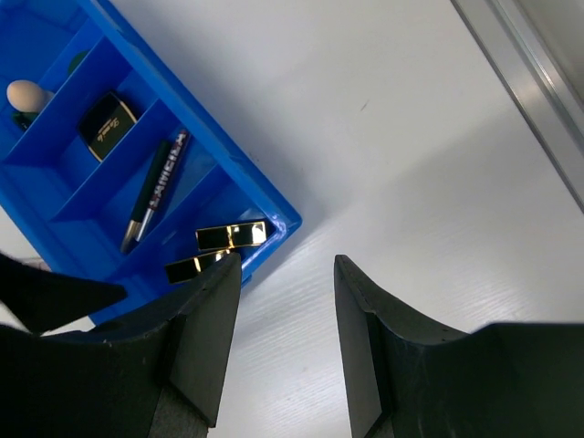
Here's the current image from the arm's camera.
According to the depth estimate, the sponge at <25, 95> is 36 cm from the camera.
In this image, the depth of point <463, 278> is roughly 34 cm.
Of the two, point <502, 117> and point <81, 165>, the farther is point <81, 165>.
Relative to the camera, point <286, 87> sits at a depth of 36 cm.
